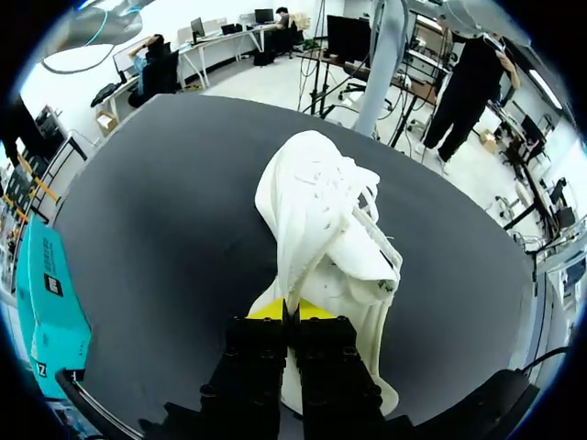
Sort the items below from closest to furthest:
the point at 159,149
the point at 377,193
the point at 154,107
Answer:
the point at 377,193
the point at 159,149
the point at 154,107

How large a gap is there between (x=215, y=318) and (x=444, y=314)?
0.346 metres

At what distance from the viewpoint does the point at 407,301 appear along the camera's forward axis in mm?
230

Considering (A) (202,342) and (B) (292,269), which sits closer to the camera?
(B) (292,269)

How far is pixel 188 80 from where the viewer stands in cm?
222.2

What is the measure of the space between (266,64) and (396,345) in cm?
384.4

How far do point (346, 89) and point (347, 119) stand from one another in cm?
73.8

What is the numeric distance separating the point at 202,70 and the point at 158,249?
3418 mm

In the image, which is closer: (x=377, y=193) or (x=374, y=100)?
(x=377, y=193)

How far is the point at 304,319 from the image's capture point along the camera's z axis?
9.0cm

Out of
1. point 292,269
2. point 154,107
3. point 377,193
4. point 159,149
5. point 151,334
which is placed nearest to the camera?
point 292,269

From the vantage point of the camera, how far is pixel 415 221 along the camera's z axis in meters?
0.287

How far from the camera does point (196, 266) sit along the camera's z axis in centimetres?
25.4

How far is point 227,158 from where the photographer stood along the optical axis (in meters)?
0.348

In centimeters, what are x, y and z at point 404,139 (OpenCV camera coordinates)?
(112.2, -85.3, 157.1)

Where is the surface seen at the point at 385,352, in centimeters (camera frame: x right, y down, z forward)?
(12.7, 17.3, 19.8)

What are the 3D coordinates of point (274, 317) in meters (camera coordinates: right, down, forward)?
(-0.009, 0.049, 0.094)

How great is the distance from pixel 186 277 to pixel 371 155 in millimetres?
401

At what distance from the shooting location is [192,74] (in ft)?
7.177

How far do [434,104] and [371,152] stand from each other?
2.394 feet

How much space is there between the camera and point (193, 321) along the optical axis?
21.8cm

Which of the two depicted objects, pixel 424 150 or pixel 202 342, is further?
pixel 424 150

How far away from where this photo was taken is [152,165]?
35.4 cm
